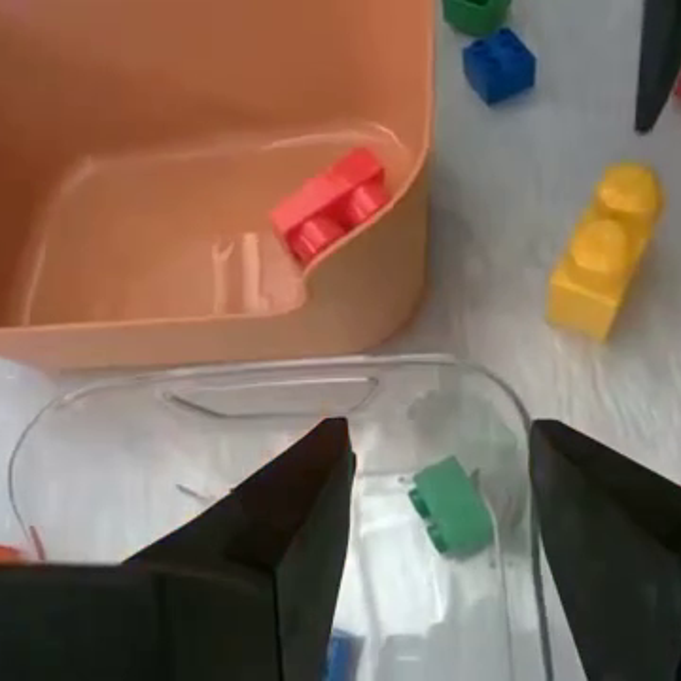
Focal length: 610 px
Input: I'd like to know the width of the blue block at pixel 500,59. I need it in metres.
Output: I'd say 0.038 m.
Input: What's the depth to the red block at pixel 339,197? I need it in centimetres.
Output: That's 31.7 cm.
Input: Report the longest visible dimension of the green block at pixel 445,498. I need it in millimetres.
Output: It comes to about 38 mm.
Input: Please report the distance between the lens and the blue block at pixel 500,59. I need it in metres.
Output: Estimated at 0.348 m.
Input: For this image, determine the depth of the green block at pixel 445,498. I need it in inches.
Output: The green block at pixel 445,498 sits about 9.7 in away.
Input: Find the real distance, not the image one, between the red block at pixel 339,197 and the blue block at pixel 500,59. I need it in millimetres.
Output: Around 129 mm, point to point.
